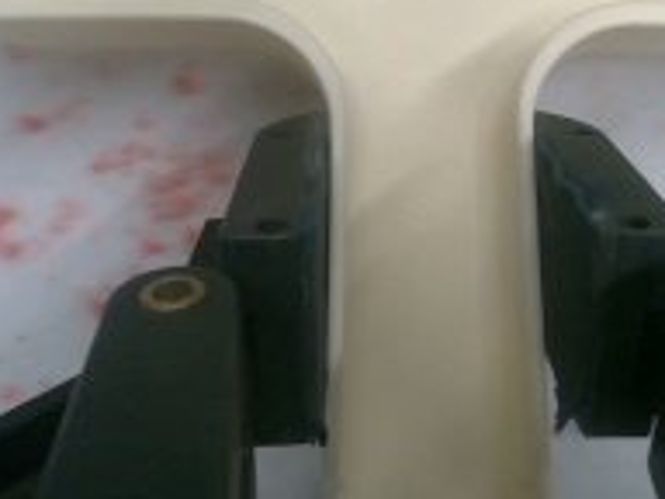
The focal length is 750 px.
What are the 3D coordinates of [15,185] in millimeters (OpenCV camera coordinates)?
(-49, -10, 121)

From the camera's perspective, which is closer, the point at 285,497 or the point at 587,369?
the point at 587,369

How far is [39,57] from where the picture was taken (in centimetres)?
12.1

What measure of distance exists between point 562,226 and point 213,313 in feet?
0.13

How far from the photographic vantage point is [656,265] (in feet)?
0.22

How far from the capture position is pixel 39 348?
120 millimetres

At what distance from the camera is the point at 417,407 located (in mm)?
100

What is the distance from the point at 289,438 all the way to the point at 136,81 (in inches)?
2.73

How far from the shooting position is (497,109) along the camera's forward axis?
0.10m

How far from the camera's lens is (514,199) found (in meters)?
0.10

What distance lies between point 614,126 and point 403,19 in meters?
0.04

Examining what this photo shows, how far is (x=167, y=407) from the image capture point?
2.07 inches

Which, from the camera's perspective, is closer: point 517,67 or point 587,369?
point 587,369

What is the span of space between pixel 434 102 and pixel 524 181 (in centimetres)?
1.9

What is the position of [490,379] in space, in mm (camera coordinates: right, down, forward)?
(21, 17, 100)

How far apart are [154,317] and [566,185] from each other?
43mm

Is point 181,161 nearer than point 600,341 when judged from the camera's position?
No

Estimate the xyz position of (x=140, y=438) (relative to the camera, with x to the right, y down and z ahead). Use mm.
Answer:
(-12, 12, 50)

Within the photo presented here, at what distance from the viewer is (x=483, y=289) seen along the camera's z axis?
0.330 ft

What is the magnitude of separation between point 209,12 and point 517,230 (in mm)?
46

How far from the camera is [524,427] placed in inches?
3.77
